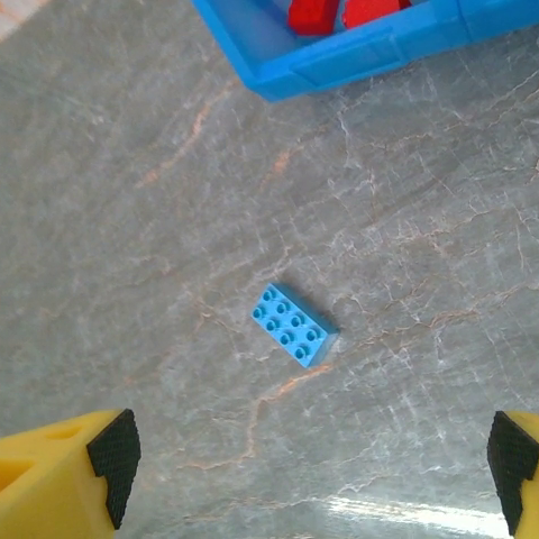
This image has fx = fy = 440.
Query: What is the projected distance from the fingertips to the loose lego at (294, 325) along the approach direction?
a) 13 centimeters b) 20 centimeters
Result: b) 20 centimeters
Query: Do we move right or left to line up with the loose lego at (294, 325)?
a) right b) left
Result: b) left
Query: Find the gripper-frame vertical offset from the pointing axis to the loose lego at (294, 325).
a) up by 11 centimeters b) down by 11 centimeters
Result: b) down by 11 centimeters
